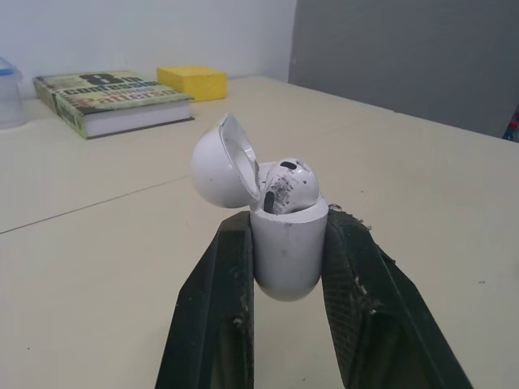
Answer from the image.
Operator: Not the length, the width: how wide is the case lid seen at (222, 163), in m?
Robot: 0.016 m.
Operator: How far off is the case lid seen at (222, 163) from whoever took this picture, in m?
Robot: 0.071 m.
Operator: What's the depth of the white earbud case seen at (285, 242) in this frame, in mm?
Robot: 75 mm.
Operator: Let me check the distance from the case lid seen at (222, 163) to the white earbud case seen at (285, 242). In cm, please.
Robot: 2.4 cm.
